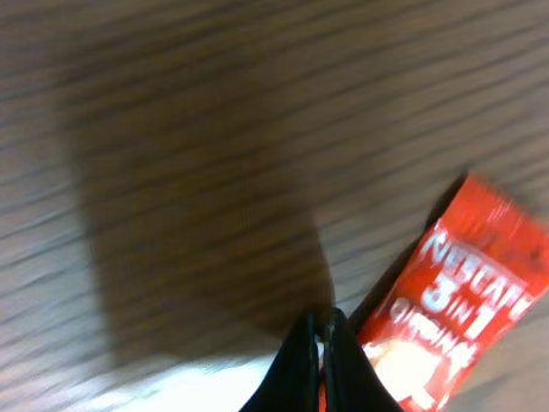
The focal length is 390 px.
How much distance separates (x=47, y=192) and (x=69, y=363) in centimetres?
4.0

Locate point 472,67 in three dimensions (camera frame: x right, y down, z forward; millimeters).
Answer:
(45, -32, 84)

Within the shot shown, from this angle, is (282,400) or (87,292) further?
(87,292)

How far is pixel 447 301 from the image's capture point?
94 mm

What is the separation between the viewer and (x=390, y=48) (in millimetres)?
80

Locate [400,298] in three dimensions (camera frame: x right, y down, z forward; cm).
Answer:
(3.2, 2.4, 9.6)

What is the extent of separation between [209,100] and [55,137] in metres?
0.030

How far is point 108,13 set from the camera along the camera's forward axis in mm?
73

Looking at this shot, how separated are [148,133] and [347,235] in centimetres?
4.9

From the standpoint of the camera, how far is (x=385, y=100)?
84 millimetres

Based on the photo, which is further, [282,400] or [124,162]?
[124,162]

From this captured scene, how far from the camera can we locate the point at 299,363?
0.069m

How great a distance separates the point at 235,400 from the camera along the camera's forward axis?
101 mm

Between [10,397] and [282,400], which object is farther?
[10,397]

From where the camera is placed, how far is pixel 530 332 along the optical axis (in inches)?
4.27

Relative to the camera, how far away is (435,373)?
0.097m

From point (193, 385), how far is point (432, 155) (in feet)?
0.266

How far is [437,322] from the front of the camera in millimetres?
95

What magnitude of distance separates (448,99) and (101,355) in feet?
0.325

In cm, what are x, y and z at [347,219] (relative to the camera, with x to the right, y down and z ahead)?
(1.7, 0.3, 9.1)
